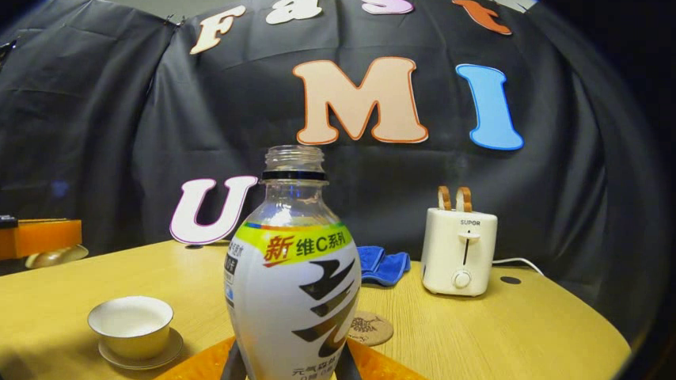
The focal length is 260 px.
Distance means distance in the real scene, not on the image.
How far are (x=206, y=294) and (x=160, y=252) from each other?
0.41 m

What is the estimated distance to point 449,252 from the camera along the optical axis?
1.353ft

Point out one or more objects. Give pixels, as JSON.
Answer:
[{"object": "white teacup", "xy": [131, 324]}, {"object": "lid", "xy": [55, 256]}, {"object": "uncapped water bottle", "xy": [295, 279]}]

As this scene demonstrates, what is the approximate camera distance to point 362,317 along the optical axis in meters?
0.33

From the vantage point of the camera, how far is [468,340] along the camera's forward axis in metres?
0.25

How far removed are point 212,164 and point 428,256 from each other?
0.74 metres

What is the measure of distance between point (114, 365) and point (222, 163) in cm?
77.3

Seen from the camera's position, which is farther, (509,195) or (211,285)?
(509,195)

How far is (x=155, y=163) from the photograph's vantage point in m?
0.78

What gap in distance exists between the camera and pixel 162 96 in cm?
77.8

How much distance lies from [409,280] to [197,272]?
1.533ft

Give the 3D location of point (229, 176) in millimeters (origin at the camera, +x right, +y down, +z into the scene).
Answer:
(-363, -62, 798)

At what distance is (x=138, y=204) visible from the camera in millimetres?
797

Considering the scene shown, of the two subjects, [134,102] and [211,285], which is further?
[134,102]

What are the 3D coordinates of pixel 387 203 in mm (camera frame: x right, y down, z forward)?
(141, 41, 710)

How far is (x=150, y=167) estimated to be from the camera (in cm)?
77.7

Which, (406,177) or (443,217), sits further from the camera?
(406,177)

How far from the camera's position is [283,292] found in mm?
82
